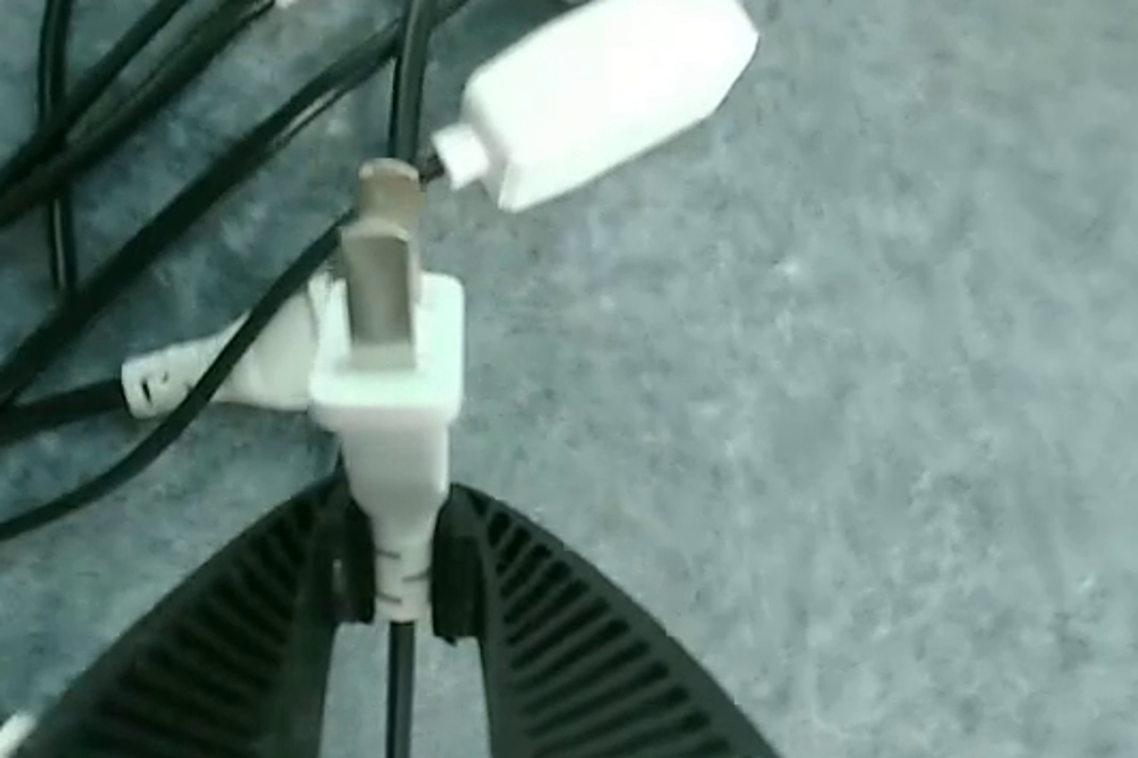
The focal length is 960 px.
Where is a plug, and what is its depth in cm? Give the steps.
Location: (635, 67)
Endpoints: (445, 168), (744, 8)
Apparent size = √((744 − 445)² + (168 − 8)²) = 339 px
Physical size ≈ 5.6 cm
Distance = focal length × physical size ÷ apparent size = 960 × 5.6 ÷ 339 = 15.9 cm
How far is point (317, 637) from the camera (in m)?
0.104
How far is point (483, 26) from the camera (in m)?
0.184
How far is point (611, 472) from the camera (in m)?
0.175
